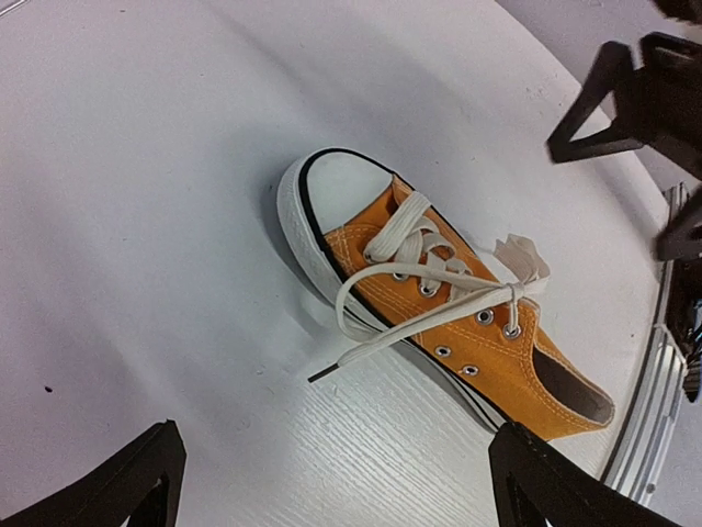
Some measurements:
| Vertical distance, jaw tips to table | 11.0cm |
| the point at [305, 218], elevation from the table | 3.8cm |
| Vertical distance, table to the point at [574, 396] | 6.3cm |
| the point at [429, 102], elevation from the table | 0.0cm |
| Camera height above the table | 21.0cm |
